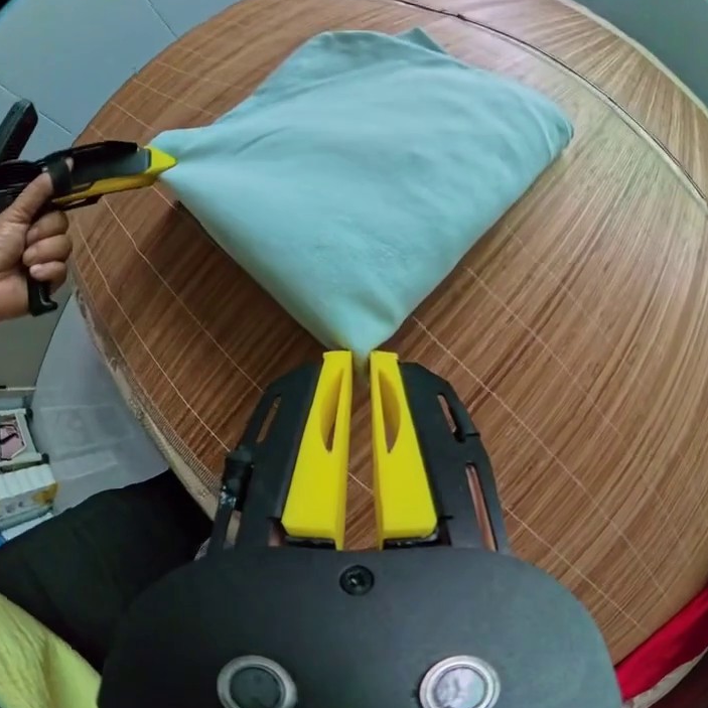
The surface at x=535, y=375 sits 8.6 in from the camera.
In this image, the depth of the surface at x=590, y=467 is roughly 8.0 in.
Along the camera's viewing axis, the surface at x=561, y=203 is 8.8 in out.
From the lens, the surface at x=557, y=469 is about 8.2 in away.
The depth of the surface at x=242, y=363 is 9.7 in.
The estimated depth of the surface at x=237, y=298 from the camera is 9.9 in.
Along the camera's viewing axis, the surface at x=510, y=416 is 8.7 in out.
